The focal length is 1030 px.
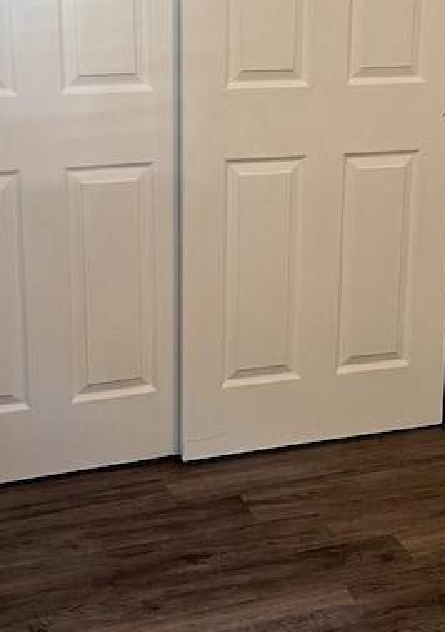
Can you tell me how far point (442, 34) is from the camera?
8.47 feet

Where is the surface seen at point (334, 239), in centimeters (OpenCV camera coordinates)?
(30, -21, 271)

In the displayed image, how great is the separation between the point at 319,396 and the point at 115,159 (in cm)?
86

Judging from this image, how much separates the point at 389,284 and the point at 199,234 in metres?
0.57

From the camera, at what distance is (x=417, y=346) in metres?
2.87

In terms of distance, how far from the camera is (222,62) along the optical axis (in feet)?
8.01

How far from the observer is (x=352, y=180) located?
2665mm

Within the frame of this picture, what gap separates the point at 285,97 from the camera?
2.52 metres

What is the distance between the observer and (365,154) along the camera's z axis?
8.68ft

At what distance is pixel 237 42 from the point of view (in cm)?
244

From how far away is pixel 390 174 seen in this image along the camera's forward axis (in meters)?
2.69

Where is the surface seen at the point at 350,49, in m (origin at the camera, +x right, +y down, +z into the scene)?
(0.33, -0.67, 2.54)

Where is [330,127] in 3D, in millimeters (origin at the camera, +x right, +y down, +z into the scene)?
(278, -483, 2590)

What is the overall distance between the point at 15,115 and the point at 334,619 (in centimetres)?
130

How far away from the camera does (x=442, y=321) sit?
2.86 metres

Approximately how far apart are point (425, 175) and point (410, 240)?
18 centimetres

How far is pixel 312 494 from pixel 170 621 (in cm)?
59

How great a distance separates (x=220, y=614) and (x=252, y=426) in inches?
27.0
